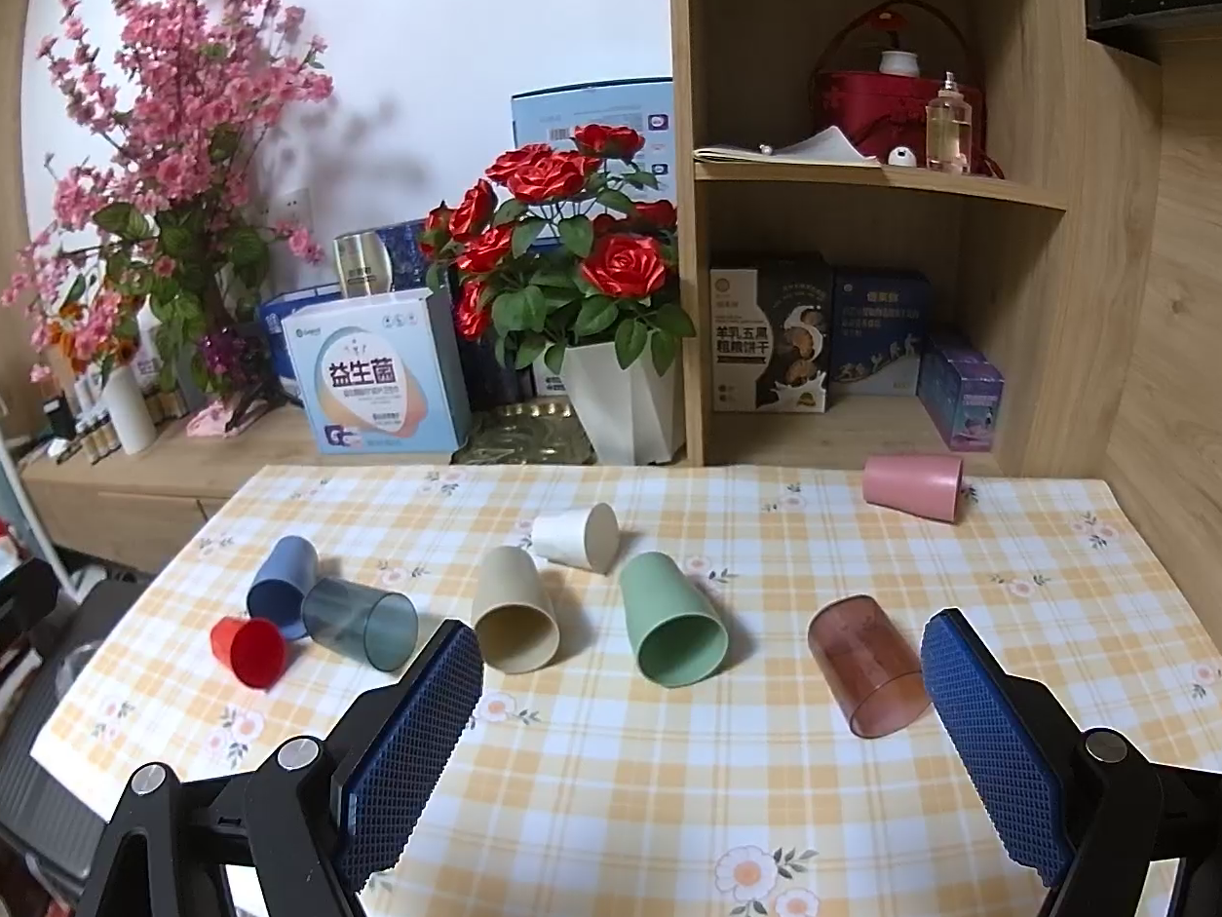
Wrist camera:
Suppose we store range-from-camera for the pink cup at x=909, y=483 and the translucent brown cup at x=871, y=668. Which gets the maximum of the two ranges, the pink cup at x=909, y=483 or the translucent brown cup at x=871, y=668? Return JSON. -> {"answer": "the pink cup"}
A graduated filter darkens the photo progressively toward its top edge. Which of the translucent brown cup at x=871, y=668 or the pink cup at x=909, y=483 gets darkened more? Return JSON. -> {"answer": "the pink cup"}
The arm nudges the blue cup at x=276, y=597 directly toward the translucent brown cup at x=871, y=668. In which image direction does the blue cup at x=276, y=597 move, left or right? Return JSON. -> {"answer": "right"}
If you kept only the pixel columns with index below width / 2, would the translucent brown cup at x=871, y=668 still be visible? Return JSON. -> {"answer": "no"}
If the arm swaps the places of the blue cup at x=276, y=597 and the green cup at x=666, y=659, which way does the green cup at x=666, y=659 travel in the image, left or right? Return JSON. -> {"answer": "left"}
